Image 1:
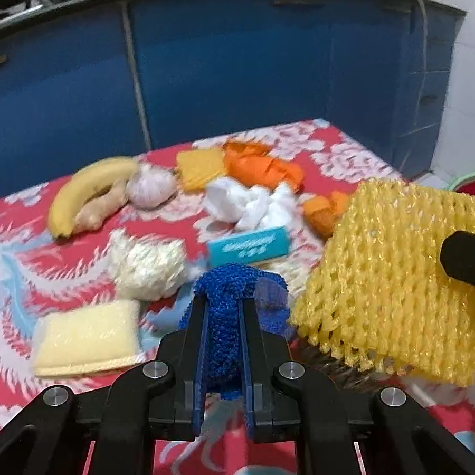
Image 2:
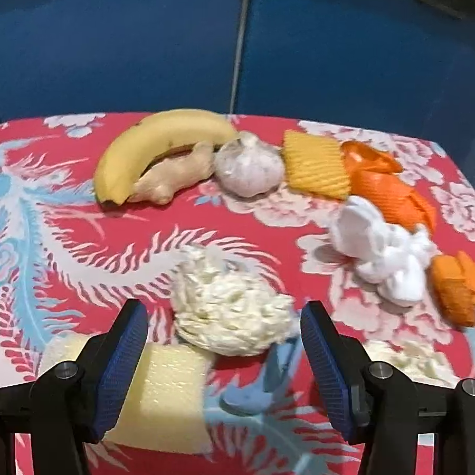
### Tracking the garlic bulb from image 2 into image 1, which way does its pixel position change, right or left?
left

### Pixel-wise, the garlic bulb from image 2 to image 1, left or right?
left

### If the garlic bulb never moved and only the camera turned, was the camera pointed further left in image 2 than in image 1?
yes

